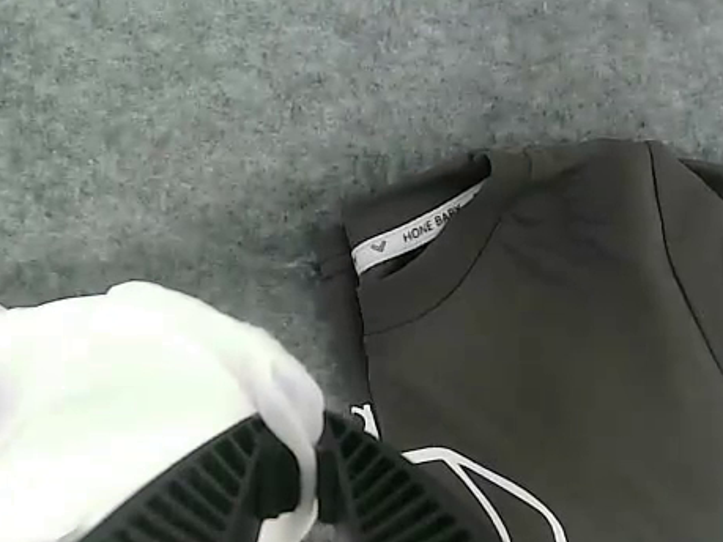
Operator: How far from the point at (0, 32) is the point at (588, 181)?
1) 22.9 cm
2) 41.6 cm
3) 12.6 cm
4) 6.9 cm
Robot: 1
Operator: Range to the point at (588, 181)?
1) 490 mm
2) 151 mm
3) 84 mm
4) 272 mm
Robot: 4
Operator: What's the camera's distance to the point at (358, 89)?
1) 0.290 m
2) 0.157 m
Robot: 1
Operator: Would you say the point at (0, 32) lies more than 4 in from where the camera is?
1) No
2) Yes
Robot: 2
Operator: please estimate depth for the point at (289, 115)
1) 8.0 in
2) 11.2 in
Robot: 2
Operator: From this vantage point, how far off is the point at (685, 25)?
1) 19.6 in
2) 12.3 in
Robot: 2
